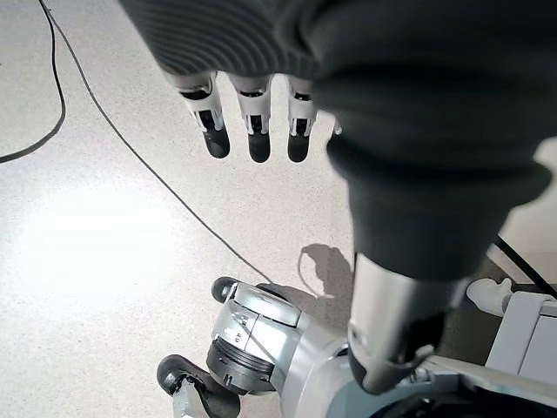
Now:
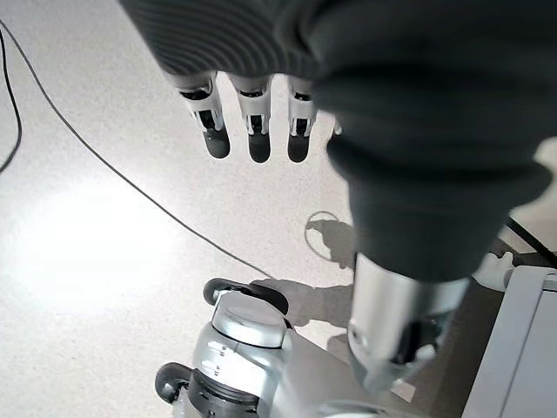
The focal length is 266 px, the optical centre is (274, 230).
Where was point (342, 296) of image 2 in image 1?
[345, 308]
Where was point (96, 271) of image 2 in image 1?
[112, 258]
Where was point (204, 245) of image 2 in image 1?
[218, 244]
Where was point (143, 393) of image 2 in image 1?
[142, 384]
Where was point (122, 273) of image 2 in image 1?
[137, 262]
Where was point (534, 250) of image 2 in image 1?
[532, 281]
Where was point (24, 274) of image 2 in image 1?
[44, 254]
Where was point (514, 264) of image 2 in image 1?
[513, 290]
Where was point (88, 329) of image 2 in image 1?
[98, 313]
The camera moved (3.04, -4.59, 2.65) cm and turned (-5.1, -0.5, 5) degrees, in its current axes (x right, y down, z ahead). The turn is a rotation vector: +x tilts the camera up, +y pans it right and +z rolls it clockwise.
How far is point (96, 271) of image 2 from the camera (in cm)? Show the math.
Same point in image 1: (112, 258)
Lens distortion: small
Corrected for the turn = (112, 258) rotated by (5.1, 0.5, -5) degrees = (118, 248)
Parallax in y = 248 - 271 = -23 px
Pixels from centre = 248 - 230 = 18 px
Depth = (focal length * move down - pixels from centre * move ahead) / parallax = (266 * (-4.59) - 18 * 2.65) / (-23) = (-1220.94 - 47.7) / (-23) = -1268.64 / (-23) = 55.2 cm
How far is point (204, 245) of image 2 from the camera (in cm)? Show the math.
Same point in image 1: (218, 244)
Lens distortion: small
Corrected for the turn = (218, 244) rotated by (5.1, 0.5, -5) degrees = (221, 225)
Parallax in y = 225 - 245 = -20 px
Pixels from centre = 225 - 230 = -5 px
Depth = (focal length * move down - pixels from centre * move ahead) / parallax = (266 * (-4.59) - (-5) * 2.65) / (-20) = (-1220.94 - (-13.25)) / (-20) = -1207.69 / (-20) = 60.4 cm
